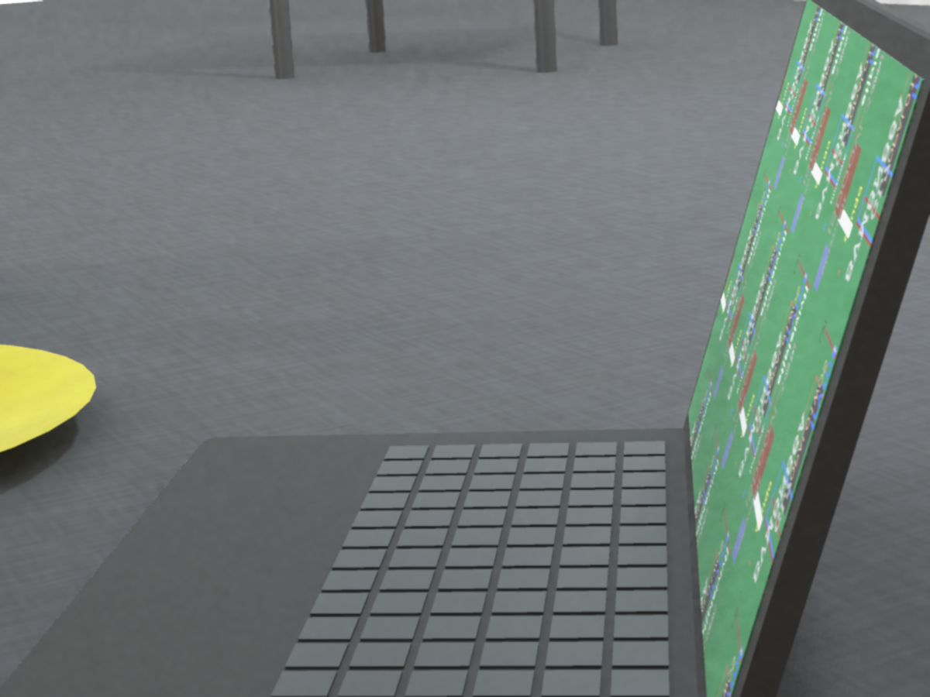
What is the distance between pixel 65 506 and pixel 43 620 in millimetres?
116

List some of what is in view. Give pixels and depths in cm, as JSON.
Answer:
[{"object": "laptop", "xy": [559, 511], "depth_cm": 61.3}]

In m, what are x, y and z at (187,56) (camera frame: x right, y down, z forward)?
(-0.467, -0.492, 2.881)

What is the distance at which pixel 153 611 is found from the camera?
546 mm

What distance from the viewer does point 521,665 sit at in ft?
1.61

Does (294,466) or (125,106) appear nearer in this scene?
(294,466)

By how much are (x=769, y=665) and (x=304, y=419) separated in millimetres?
415

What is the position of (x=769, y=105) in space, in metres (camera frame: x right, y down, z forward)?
(0.321, -0.257, 1.808)

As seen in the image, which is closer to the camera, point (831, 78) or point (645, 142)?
point (831, 78)

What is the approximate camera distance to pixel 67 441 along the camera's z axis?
77.1cm

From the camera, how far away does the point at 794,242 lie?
50.5cm

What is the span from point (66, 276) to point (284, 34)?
1303 millimetres

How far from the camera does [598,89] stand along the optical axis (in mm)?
2048

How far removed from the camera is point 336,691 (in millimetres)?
483

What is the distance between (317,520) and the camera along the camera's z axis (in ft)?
2.03

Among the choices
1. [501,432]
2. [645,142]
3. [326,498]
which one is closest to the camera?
[326,498]

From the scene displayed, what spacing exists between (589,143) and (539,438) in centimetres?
93.9

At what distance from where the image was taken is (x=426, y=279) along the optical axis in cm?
106.4
